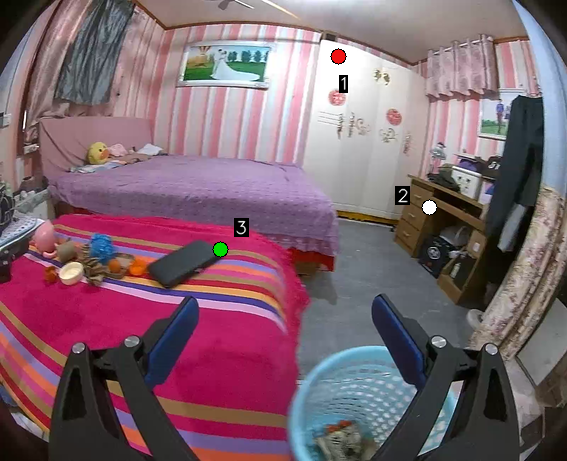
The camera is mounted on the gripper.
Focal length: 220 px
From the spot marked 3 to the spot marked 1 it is 2.59 metres.
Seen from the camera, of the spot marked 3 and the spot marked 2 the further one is the spot marked 2.
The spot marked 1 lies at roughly 1.84 metres from the camera.
